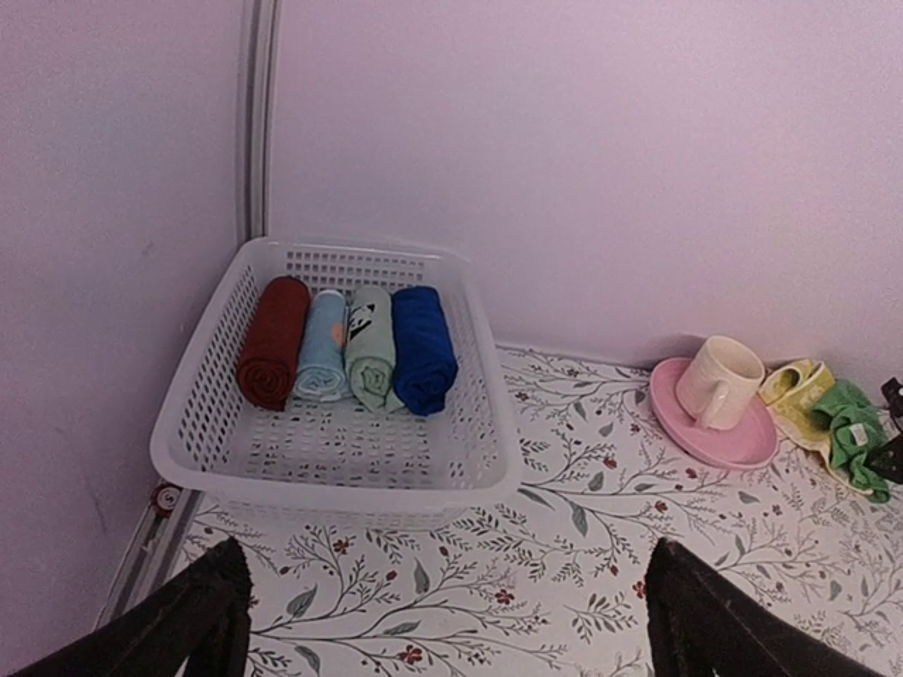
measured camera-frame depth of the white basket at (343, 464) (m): 0.42
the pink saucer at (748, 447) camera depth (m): 0.52
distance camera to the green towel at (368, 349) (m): 0.46
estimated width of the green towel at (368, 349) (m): 0.05
